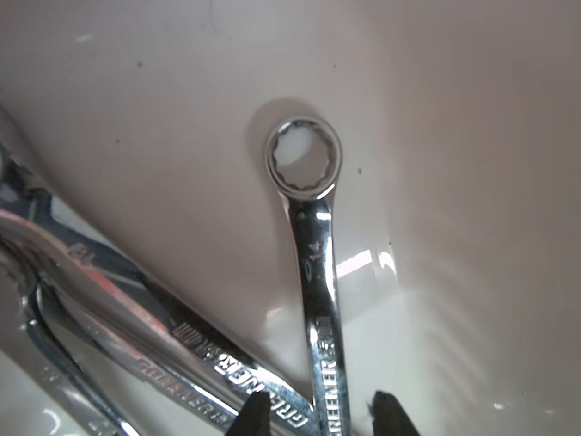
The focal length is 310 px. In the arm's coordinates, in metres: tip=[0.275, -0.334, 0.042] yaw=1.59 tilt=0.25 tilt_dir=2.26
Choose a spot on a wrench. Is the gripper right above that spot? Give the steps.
Wrench: pixel (320, 298)
Spot straight below the gripper: (310, 368)
Error right in the picture ≈ 0.004 m
Error up in the picture ≈ 0.026 m
Picture right, in the arm's axes = (cos(yaw), sin(yaw)) = (cos(1.59), sin(1.59)) = (-0.019, 1.000)
Picture up, in the arm's axes = (-sin(yaw), cos(yaw)) = (-1.000, -0.019)
Move = error right × picture right + error up × picture up = 0.004 × (-0.019, 1.000) + 0.026 × (-1.000, -0.019) = (-0.026, 0.004) m
New position = tip + move = (0.275, -0.334) + (-0.026, 0.004) = (0.249, -0.330) m
Distance to move = √((-0.026)² + 0.004²) = 0.026 m
Lined up (within 0.02 m)? 0.026 ≥ 0.02, so no
